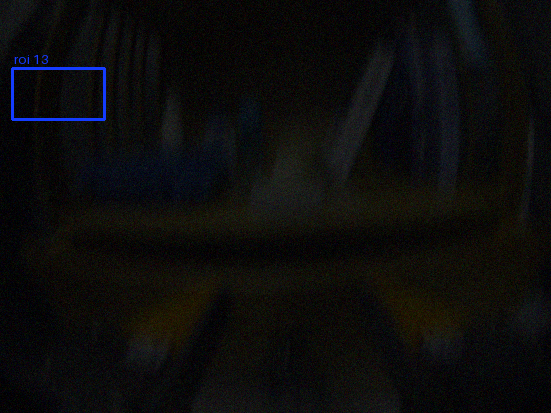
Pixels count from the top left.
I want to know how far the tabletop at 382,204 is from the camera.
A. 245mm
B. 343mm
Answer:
A
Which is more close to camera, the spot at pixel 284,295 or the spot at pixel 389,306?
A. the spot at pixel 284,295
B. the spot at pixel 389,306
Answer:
B
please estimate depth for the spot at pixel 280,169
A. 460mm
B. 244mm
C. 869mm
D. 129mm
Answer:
B
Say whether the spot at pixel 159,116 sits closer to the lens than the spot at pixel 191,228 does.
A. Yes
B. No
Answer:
B
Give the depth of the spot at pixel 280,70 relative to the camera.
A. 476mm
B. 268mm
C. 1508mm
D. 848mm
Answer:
A
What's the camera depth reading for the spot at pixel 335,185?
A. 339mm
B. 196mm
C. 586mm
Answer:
A
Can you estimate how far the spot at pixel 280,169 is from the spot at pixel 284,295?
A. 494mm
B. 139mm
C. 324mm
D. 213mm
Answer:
B
